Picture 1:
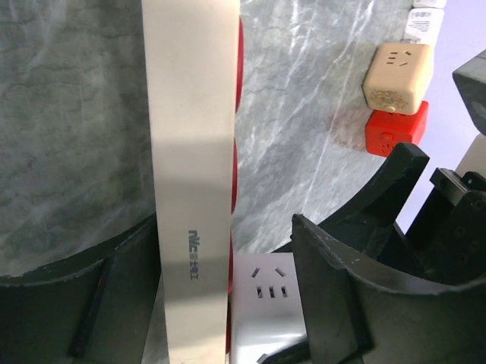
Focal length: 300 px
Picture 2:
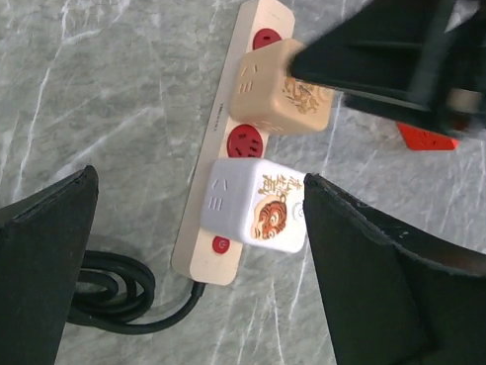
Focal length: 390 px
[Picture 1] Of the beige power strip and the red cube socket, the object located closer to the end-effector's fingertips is the beige power strip.
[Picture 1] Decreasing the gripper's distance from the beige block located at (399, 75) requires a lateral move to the right.
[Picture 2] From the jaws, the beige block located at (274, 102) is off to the right as seen in the photo.
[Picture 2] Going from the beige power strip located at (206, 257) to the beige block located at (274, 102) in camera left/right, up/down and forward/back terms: 46 millimetres to the right, 116 millimetres up and 34 millimetres back.
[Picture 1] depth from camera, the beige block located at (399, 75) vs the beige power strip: farther
